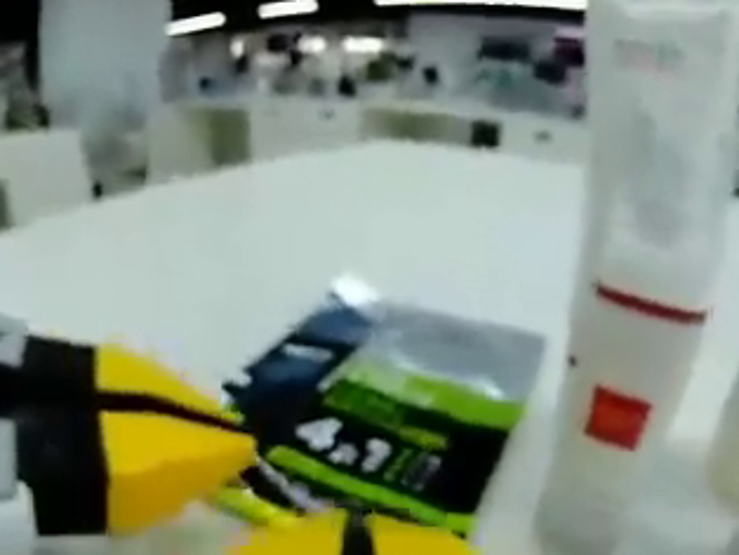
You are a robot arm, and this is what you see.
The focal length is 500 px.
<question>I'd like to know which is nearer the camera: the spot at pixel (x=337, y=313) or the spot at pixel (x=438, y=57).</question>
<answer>The spot at pixel (x=337, y=313)</answer>
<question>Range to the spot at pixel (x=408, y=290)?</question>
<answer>31.8 centimetres</answer>
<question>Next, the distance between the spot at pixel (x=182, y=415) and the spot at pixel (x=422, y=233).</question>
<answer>33.0 centimetres</answer>
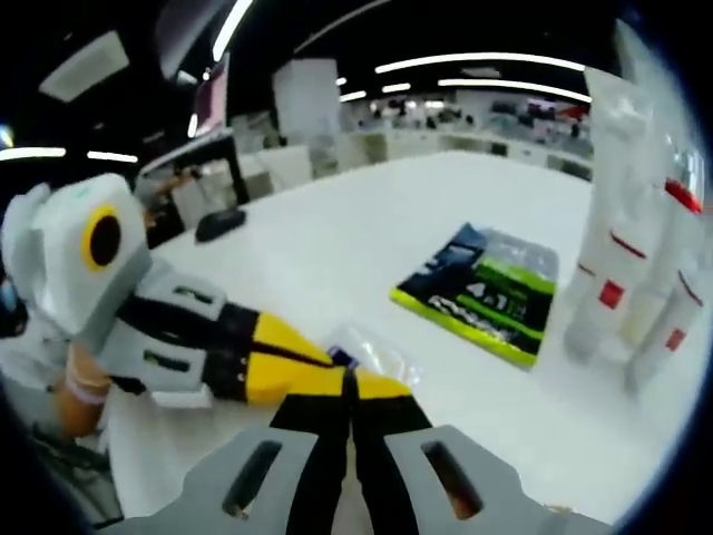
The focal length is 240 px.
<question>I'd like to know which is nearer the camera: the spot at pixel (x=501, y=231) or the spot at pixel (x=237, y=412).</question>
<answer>The spot at pixel (x=237, y=412)</answer>
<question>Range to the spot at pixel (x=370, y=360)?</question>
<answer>13.9 centimetres</answer>
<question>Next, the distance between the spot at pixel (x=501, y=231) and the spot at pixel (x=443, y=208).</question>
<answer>9.8 centimetres</answer>
